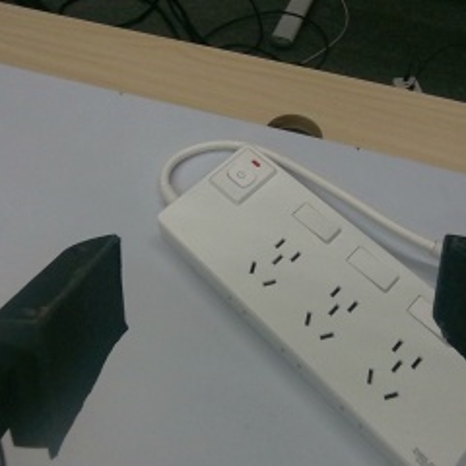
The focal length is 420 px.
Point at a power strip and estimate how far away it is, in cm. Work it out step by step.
Position in the image: (332, 299)
Edge pixels: (289, 358), (389, 255)
Span in pixels = √((389 - 289)² + (358 - 255)²) = 144 px
Real span ≈ 8.6 cm
Distance = focal length · real span / span in pixels = 420 · 8.6 / 144 = 25.1 cm
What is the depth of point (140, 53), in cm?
40.9
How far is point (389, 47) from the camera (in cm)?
124.9
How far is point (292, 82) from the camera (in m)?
0.388
